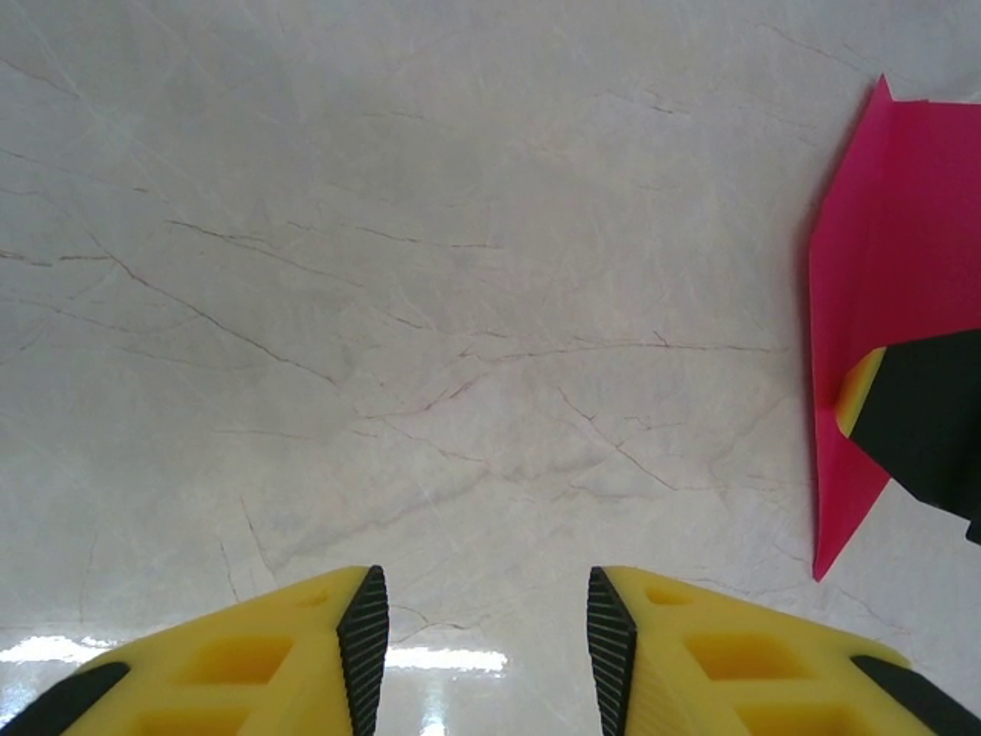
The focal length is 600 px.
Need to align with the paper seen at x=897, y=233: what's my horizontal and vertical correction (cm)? 17.5 cm to the right; 1.4 cm up.
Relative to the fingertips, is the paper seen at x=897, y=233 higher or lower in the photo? Higher.
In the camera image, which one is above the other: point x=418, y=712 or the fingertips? The fingertips.
